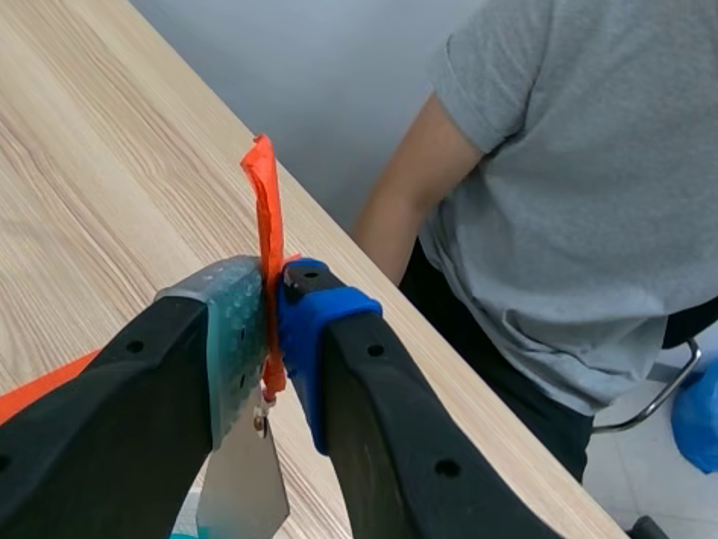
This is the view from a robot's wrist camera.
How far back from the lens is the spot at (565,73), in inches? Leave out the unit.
24.9
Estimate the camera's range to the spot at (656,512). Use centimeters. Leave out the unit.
152.3
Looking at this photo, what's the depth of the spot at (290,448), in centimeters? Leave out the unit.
43.1
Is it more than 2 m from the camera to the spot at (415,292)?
No
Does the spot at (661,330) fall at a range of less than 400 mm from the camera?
No
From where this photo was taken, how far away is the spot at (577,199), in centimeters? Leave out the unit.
69.7
